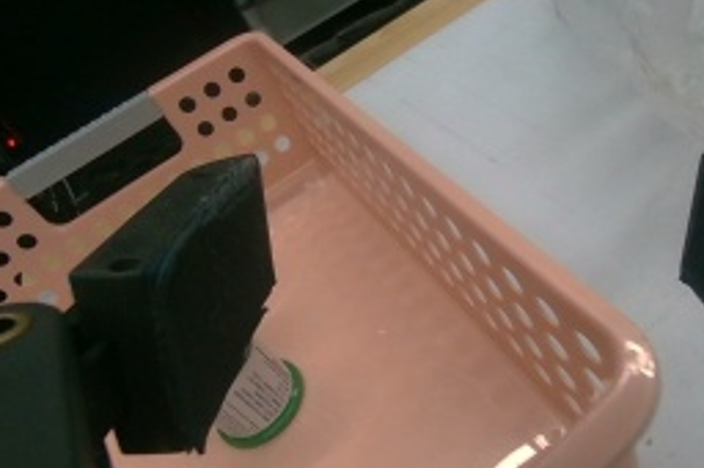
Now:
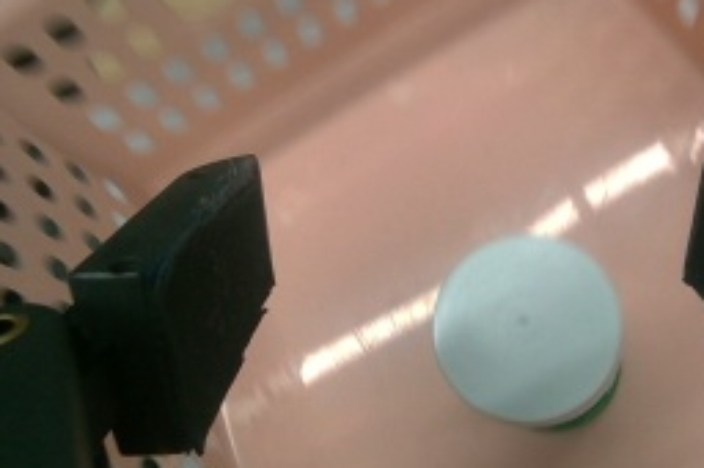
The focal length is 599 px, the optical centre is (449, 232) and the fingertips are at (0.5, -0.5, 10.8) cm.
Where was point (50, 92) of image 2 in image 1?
out of view
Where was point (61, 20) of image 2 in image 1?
out of view
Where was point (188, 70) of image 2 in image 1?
[58, 262]
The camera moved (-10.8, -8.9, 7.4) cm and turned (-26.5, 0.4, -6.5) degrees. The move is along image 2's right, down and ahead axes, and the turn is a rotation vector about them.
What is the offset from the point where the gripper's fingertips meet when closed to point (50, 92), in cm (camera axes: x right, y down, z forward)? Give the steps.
Match in image 1: out of view, so can't triangulate
Estimated depth ≈ 18.4 cm
Right of the camera ≈ -12.4 cm
Down from the camera ≈ -4.4 cm
Offset = (right, down, depth) - fingertips = (-12.4, -4.4, 18.4) - (0.5, -0.5, 10.8) = (-12.9, -3.9, 7.6) cm
Between the fingers? no
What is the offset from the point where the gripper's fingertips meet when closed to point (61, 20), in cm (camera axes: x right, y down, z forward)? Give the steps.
Match in image 1: out of view, so can't triangulate
Estimated depth ≈ 17.3 cm
Right of the camera = (x - centre x) · depth / focal length = (61 - 449) · 17.3 / 599 = -11.2 cm
Down from the camera = (y - centre y) · depth / focal length = (20 - 232) · 17.3 / 599 = -6.1 cm
Offset = (right, down, depth) - fingertips = (-11.2, -6.1, 17.3) - (0.5, -0.5, 10.8) = (-11.7, -5.6, 6.5) cm
Between the fingers? no
